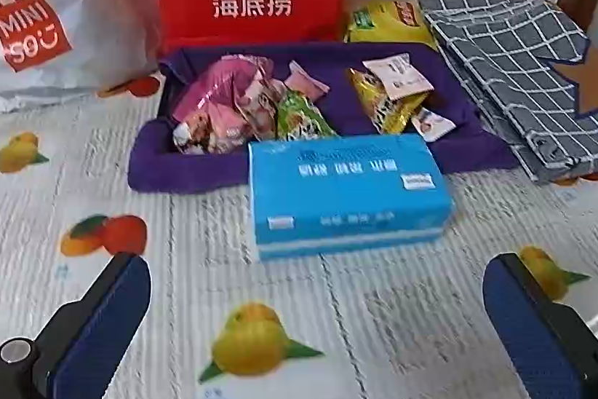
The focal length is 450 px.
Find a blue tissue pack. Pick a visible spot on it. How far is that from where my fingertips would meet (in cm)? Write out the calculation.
Where the fingertips would meet: at (316, 251), depth ≈ 13.1 cm
Blue tissue pack: at (351, 194), depth ≈ 33.5 cm
Forward = object depth − fingertip depth = 33.5 − 13.1 = 20.4 cm
Right of the fingertips ≈ 2.6 cm
Down from the fingertips ≈ 1.0 cm
Straight-line distance = √(forward² + right² + down²) = √(20.4² + 2.6² + 1.0²) = 20.6 cm
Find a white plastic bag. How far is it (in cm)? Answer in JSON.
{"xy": [27, 8], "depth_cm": 41.0}
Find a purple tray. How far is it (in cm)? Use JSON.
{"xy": [180, 172], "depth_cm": 39.0}
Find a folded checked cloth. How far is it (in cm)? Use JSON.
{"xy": [543, 81], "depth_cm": 55.1}
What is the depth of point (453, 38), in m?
0.547
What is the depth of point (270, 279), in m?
0.338
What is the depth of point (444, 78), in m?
0.521
